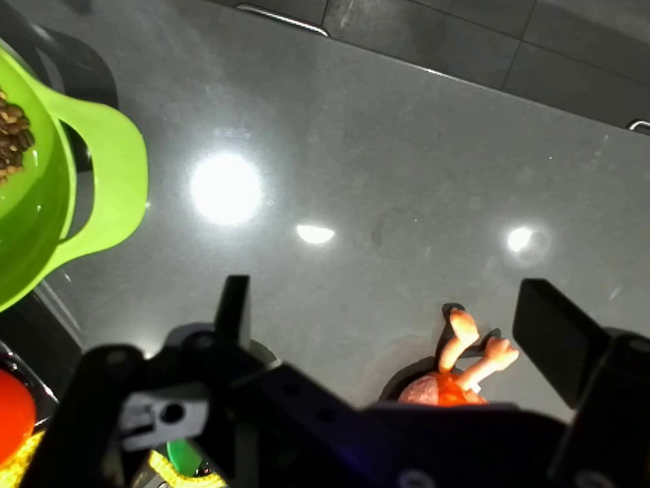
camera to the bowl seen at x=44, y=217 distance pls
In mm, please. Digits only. 313
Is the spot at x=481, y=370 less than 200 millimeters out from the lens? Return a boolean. False
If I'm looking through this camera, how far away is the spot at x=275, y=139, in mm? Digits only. 383
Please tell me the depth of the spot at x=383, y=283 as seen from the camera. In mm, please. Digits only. 474
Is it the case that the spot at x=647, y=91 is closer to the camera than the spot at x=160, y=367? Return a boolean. False
